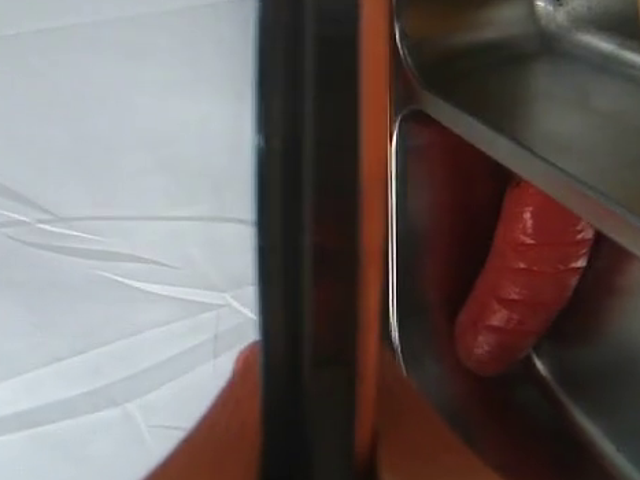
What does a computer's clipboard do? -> It temporarily holds copied or cut data so it can be pasted elsewhere.
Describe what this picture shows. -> A close view past a dark and orange vertical part shows a red, scored sausage in a shiny metal container on the right and a creased white surface on the left.
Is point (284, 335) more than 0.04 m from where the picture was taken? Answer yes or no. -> Yes.
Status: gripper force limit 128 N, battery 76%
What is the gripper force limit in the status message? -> 128 N
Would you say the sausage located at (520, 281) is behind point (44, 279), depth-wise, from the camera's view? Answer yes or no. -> No.
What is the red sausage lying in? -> It is lying in a metal tray.
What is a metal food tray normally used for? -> It is normally used for holding or serving food.
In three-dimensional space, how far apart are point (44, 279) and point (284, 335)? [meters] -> 0.529 m.
